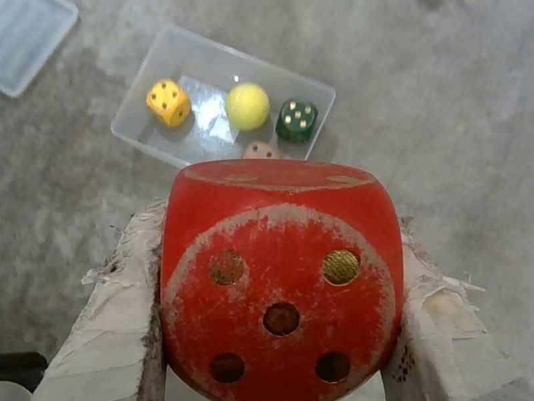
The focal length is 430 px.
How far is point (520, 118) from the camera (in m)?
0.62
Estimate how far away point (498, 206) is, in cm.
60.2
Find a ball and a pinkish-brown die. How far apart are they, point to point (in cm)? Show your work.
Ball: at (248, 97), depth ≈ 59.0 cm
Pinkish-brown die: at (260, 147), depth ≈ 58.8 cm
Gap across the image ≈ 7.1 cm
Depth gap = 59.0 - 58.8 = 0.2 cm
Total distance = √(gap across the image² + depth gap²) = √(7.1² + 0.2²) = 7.1 cm
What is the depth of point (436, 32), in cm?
64.5
